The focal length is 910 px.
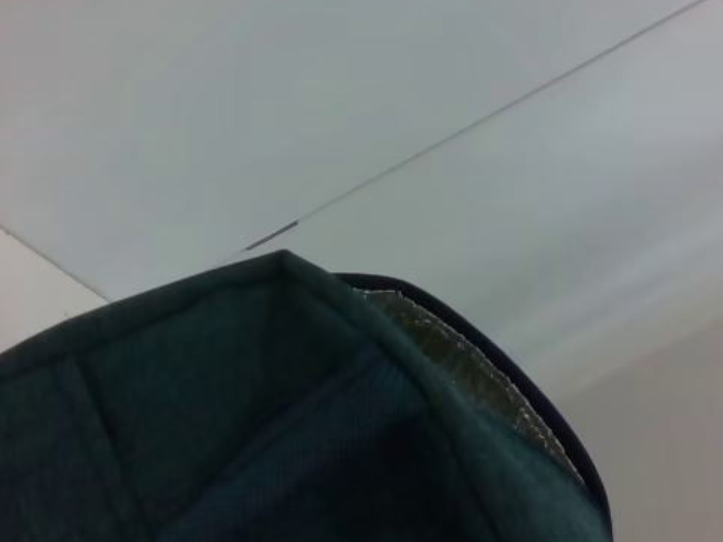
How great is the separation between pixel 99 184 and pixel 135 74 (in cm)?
9.2

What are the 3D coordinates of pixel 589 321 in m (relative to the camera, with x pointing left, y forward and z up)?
(-0.284, 1.152, -0.063)

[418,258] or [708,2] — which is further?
[418,258]

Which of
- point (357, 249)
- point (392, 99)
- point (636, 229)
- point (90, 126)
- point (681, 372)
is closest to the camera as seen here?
point (90, 126)

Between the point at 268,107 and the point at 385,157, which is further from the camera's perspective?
the point at 385,157

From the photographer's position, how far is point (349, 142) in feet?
1.918

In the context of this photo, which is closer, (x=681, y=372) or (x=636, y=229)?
(x=636, y=229)

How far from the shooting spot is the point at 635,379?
150.0 cm

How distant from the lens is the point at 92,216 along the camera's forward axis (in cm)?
54.6

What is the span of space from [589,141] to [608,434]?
0.885 metres

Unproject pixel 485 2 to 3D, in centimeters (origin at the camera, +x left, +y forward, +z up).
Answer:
(-7.0, 51.9, 15.3)

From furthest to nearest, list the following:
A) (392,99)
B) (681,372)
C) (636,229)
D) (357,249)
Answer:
1. (681,372)
2. (636,229)
3. (357,249)
4. (392,99)

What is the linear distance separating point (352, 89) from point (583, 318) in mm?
672

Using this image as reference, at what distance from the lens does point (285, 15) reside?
18.11 inches

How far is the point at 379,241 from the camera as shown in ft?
2.372

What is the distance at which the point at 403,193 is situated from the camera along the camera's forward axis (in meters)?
0.672

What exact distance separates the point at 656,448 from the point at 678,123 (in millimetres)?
862

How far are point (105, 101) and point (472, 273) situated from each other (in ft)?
1.526

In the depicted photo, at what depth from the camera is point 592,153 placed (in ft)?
2.443

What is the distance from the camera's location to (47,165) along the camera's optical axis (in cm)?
48.9

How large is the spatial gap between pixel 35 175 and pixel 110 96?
7.0 cm

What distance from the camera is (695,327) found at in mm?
1450

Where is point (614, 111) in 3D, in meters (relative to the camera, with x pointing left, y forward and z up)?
(-0.192, 0.699, 0.122)
